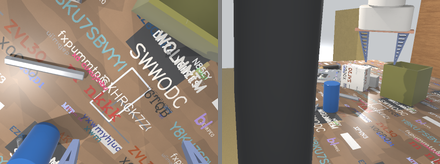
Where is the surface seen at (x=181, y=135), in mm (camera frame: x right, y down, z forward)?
(89, 65, 227)

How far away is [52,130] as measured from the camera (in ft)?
0.70

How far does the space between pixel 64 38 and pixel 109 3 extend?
0.189 feet

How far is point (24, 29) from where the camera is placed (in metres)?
0.19

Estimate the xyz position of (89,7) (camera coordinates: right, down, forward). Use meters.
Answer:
(-0.019, -0.073, 0.183)

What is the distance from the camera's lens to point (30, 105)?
0.712 ft

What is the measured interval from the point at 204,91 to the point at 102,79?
11.5 centimetres

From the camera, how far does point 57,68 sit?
195 mm

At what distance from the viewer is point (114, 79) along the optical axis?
206 mm

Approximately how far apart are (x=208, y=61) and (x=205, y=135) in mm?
93

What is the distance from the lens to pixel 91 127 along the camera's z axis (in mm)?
225

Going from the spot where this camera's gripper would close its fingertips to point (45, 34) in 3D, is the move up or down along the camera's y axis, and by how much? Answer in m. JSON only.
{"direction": "up", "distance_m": 0.084}

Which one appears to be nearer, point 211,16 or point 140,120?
point 211,16

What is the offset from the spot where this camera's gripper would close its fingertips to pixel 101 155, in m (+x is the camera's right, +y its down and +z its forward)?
(-0.022, 0.059, 0.130)

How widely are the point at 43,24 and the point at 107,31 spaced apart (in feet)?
0.22

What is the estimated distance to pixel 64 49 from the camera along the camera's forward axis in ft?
0.64

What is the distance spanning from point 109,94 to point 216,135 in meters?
0.14

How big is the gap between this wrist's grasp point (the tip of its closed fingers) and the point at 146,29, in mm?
123

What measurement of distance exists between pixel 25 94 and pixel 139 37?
142 mm

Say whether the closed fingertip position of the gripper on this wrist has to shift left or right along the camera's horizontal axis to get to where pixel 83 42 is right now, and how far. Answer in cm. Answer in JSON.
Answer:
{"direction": "left", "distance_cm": 3.9}

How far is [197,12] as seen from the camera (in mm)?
180

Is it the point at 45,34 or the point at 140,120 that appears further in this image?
the point at 140,120

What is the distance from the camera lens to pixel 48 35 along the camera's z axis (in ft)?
0.63

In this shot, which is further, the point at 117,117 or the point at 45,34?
the point at 117,117

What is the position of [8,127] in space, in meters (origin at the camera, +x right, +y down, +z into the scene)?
(-0.123, 0.056, 0.227)
